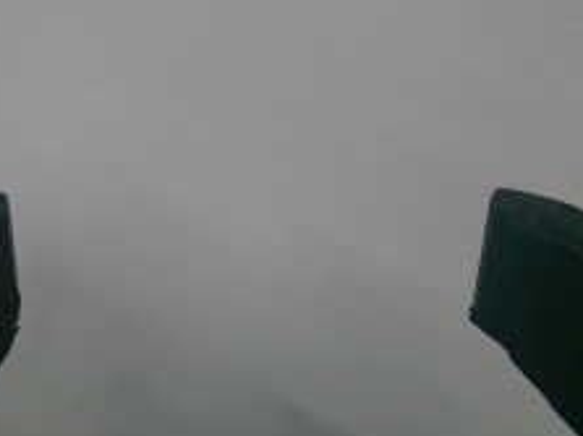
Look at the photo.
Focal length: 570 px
| larger camera distance pixel [121, 301] or pixel [375, 202] | Pixel [375, 202] |
| pixel [82, 257] distance from viewpoint | 132 mm |
| direct distance pixel [456, 108]–pixel [121, 301] | 137 mm |
| true distance pixel [508, 413] to pixel [375, 202] | 62 mm |
| pixel [150, 35] ↔ pixel [82, 257] distance | 88 mm |
| farther from camera (pixel [150, 35] vs pixel [508, 413]) | Pixel [150, 35] |
